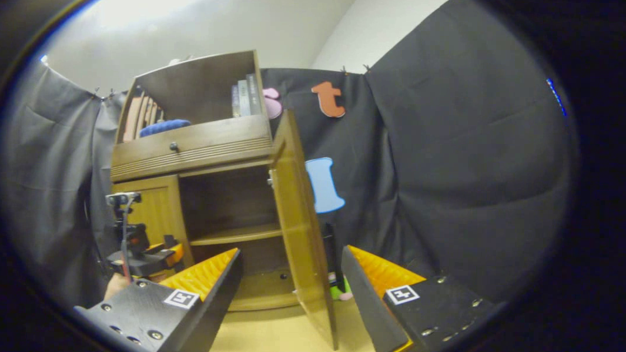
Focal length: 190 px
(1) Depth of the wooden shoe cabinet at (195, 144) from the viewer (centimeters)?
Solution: Around 44.0cm.
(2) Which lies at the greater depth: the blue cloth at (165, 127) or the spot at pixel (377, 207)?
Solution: The spot at pixel (377, 207).
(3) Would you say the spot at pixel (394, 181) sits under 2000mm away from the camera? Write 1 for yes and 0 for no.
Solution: 1
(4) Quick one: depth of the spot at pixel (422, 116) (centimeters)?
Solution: Around 85.5cm.
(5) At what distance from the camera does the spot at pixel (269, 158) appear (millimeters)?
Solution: Around 481mm.
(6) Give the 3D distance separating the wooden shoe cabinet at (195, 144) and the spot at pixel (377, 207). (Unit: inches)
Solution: Around 36.6in.
